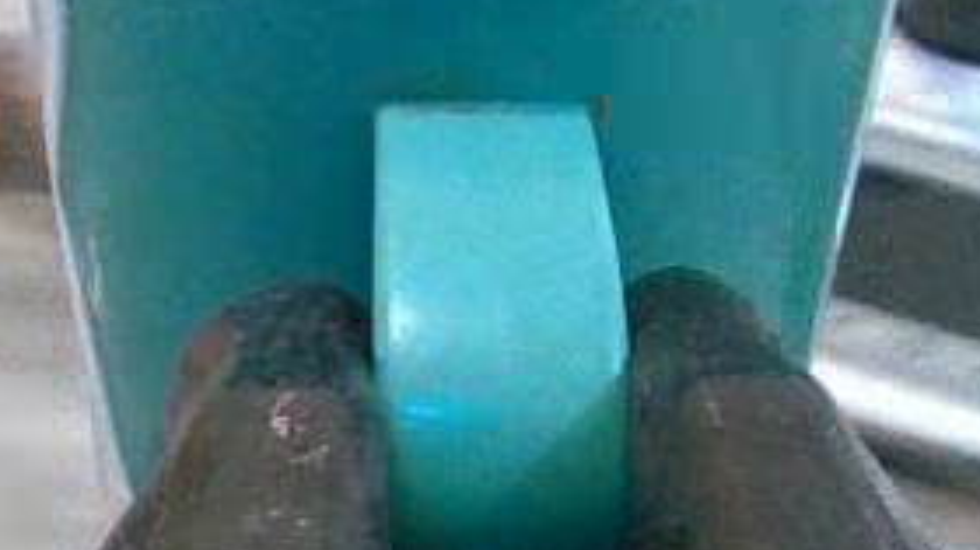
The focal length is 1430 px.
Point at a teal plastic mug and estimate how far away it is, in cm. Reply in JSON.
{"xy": [470, 29], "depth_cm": 9.2}
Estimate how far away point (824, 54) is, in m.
0.11
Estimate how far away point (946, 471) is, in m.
0.47
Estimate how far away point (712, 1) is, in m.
0.10
